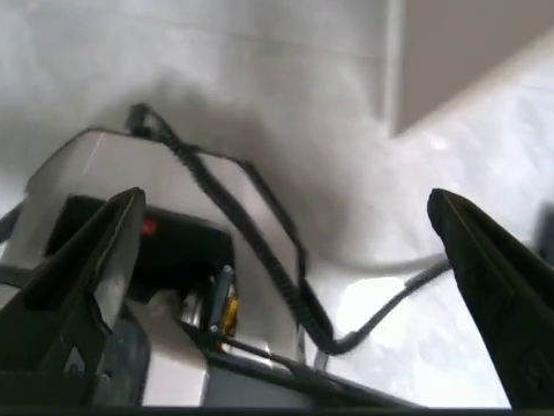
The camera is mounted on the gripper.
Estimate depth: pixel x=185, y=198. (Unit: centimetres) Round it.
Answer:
Roughly 51 centimetres
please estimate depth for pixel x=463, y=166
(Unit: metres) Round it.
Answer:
Roughly 0.68 metres
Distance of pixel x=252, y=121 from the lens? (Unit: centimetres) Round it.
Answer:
Roughly 73 centimetres
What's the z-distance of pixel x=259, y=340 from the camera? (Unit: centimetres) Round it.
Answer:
Roughly 51 centimetres
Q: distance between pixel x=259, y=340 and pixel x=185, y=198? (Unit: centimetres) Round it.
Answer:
Roughly 22 centimetres
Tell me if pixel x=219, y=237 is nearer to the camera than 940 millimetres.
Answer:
Yep
